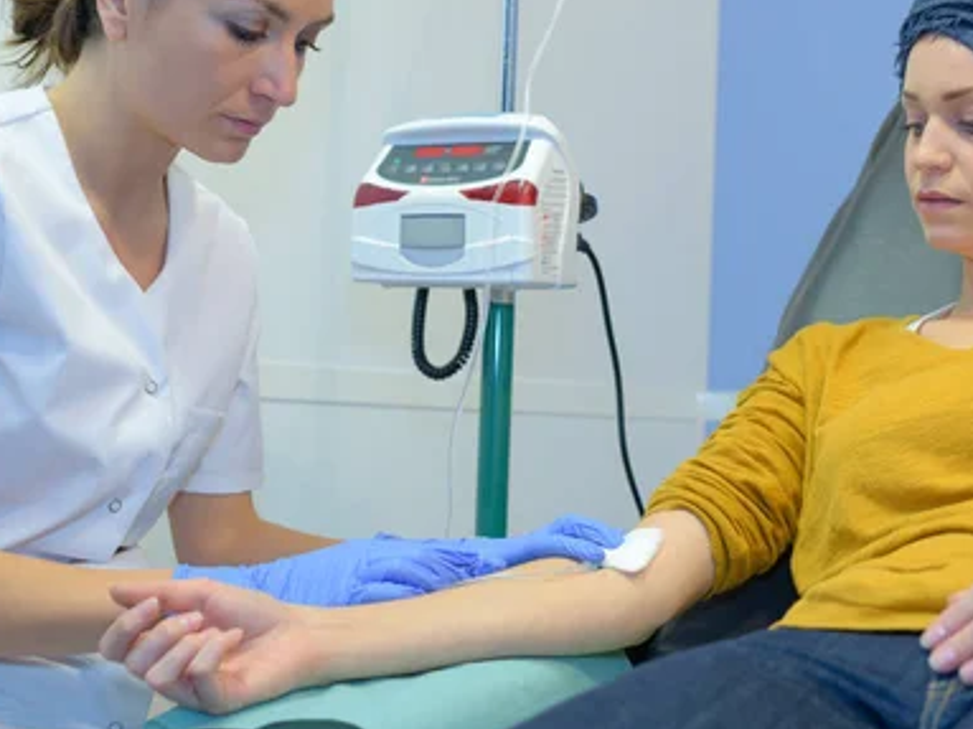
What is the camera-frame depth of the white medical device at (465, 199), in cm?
169.9
